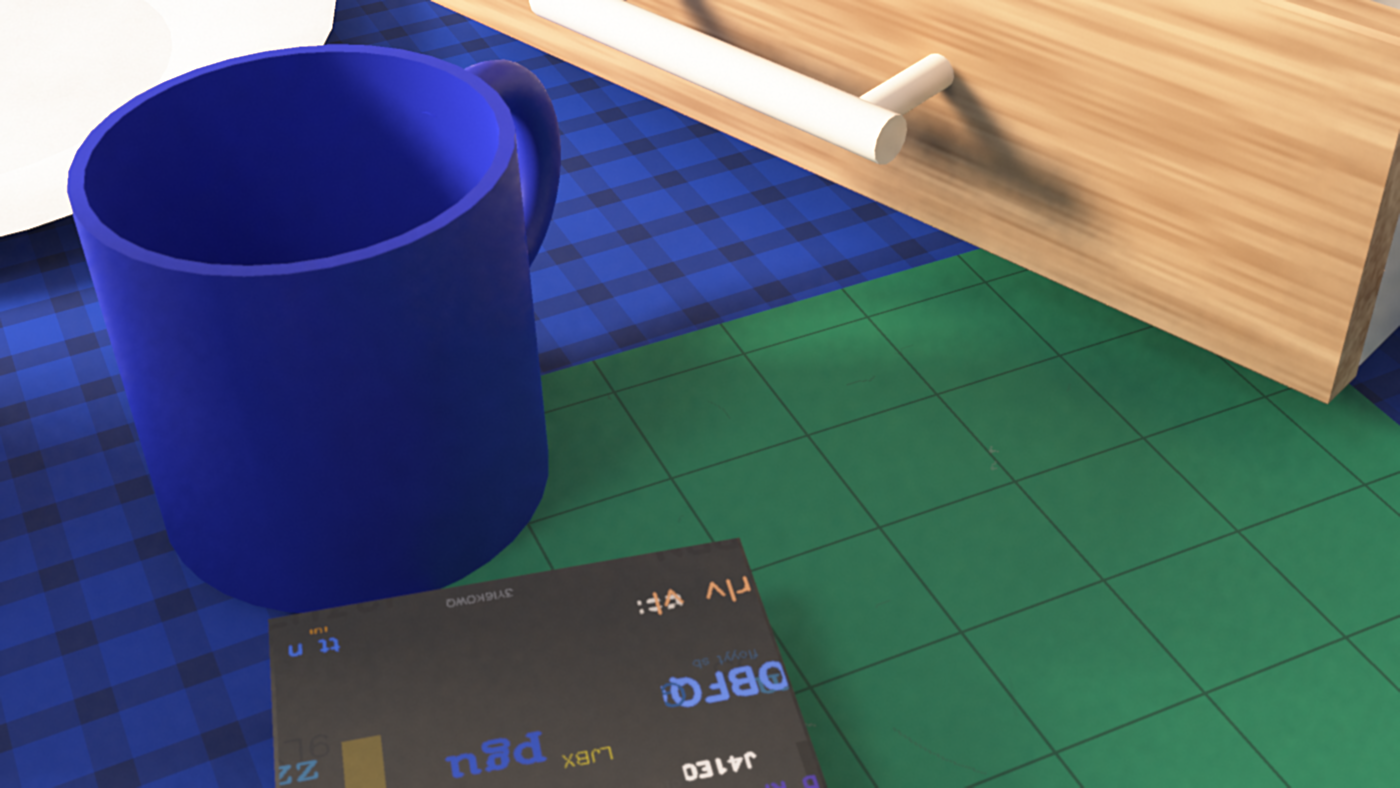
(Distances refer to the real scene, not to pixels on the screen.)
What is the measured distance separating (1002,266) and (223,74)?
19.0 centimetres

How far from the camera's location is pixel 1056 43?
35.8 centimetres

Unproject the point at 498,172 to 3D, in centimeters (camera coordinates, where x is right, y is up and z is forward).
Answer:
(-3.6, 4.0, 31.5)

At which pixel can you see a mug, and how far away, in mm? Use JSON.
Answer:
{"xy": [339, 361], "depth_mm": 305}

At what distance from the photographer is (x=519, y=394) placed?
1.124 ft

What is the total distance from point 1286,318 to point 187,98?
224 mm

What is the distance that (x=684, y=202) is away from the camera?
1.496 feet

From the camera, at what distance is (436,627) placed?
0.30 metres

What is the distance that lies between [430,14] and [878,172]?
19.3 cm

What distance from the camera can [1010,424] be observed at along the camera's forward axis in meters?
0.38

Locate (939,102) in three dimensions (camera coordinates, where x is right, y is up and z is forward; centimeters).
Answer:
(5.3, 6.5, 38.8)

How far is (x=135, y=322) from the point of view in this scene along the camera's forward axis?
0.31m

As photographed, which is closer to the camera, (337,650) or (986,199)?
(337,650)

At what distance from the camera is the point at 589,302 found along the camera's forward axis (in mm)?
422

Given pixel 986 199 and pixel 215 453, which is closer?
pixel 215 453

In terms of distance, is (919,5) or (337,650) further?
(919,5)

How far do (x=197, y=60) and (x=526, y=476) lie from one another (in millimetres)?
220

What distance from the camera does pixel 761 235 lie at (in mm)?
443
